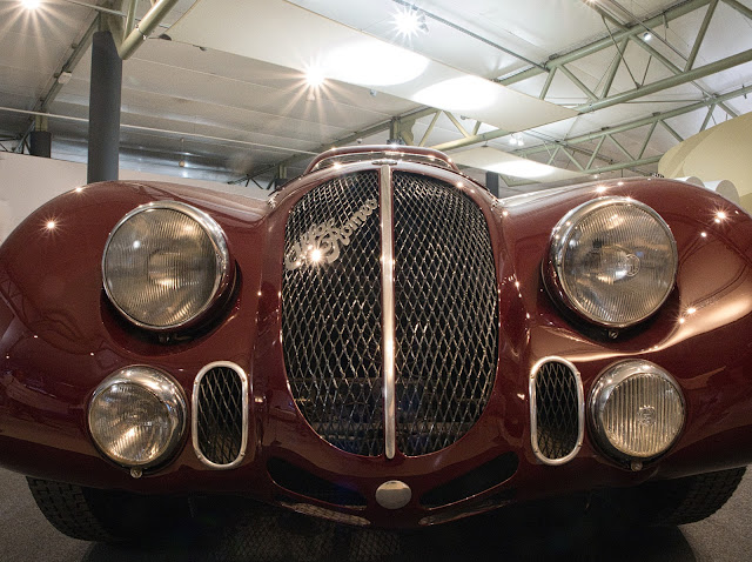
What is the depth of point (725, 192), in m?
3.830
